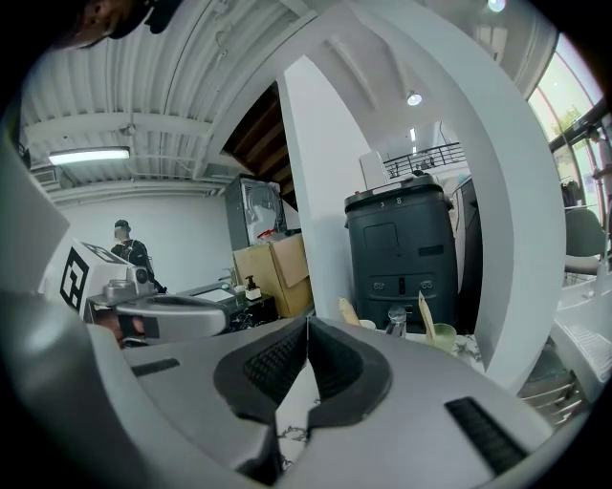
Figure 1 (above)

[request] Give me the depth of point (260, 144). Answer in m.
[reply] 1.71 m.
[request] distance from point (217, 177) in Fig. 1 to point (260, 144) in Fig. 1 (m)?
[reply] 1.13 m.
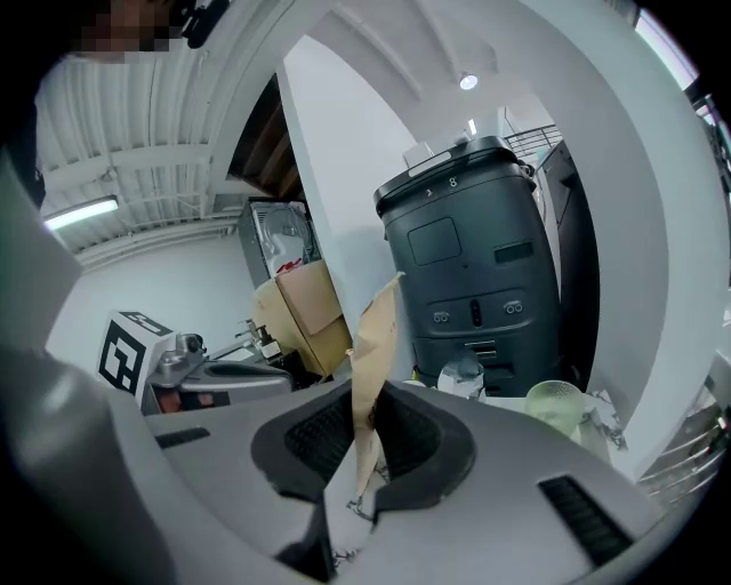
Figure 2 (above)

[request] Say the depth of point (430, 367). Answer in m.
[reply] 0.65 m.
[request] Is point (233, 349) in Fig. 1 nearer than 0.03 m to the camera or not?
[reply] No.
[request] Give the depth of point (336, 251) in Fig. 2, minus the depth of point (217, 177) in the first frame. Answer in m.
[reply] -1.57 m.
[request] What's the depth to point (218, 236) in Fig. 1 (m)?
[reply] 2.88 m.
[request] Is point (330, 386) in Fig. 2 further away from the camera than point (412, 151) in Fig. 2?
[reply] No.
